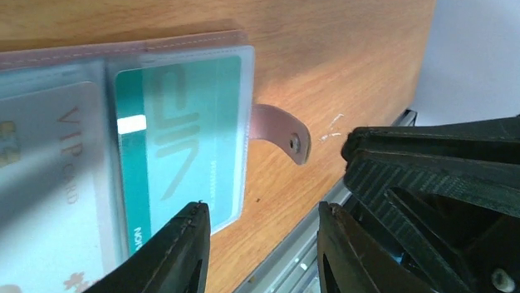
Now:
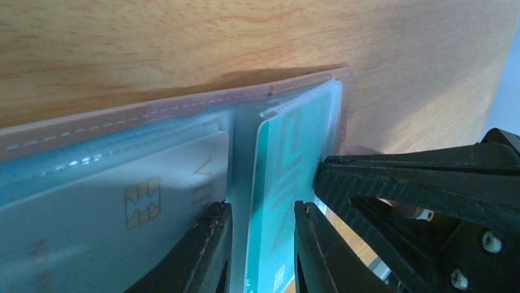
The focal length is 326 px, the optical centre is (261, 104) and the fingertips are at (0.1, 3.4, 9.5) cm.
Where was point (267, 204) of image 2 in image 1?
[149, 151]
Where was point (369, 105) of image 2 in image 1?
[273, 68]
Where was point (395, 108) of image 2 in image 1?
[305, 72]
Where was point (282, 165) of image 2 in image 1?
[163, 116]
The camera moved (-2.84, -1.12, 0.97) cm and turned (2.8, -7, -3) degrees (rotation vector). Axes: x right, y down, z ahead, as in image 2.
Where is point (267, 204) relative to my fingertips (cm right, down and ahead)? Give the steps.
Match in image 1: (149, 151)
Lens distortion: small
Without the rotation = (149, 151) rotated by (-2.8, 7, 3) degrees = (189, 161)
Disparity in x = 189 − 267 = -78 px
Pixels from centre = 189 − 261 = -72 px
Depth = (focal length × move right − pixels from centre × move ahead) / disparity = (326 × (-2.84) − (-72) × 0.97) / (-78) = (-925.84 − (-69.84)) / (-78) = -856 / (-78) = 11.0 cm
Right of the camera = (x − centre x) × depth / focal length = (267 − 261) × 11.0 / 326 = 0.2 cm
Down from the camera = (y − centre y) × depth / focal length = (204 − 104) × 11.0 / 326 = 3.4 cm
Offset = (right, down, depth) − fingertips = (0.2, 3.4, 11.0) − (0.1, 3.4, 9.5) = (0.1, 0.0, 1.5) cm
Would closing now pinch that exact spot? maybe
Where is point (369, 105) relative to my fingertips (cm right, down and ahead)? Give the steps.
Match in image 1: (273, 68)
Lens distortion: small
Without the rotation = (273, 68) rotated by (-2.8, 7, 3) degrees = (315, 85)
Disparity in x = 315 − 369 = -54 px
Pixels from centre = 315 − 261 = 54 px
Depth = (focal length × move right − pixels from centre × move ahead) / disparity = (326 × (-2.84) − 54 × 0.97) / (-54) = (-925.84 − 52.38) / (-54) = -978.22 / (-54) = 18.1 cm
Right of the camera = (x − centre x) × depth / focal length = (369 − 261) × 18.1 / 326 = 6.0 cm
Down from the camera = (y − centre y) × depth / focal length = (105 − 104) × 18.1 / 326 = 0.1 cm
Offset = (right, down, depth) − fingertips = (6.0, 0.1, 18.1) − (0.1, 3.4, 9.5) = (5.9, -3.3, 8.6) cm
Would closing now pinch that exact spot? no
